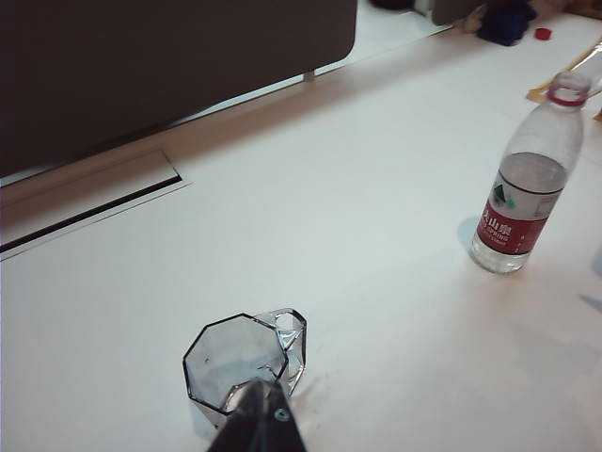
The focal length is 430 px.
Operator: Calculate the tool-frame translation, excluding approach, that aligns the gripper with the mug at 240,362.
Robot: Left by 5.6 centimetres and down by 22.0 centimetres
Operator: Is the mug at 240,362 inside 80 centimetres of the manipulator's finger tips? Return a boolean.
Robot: True
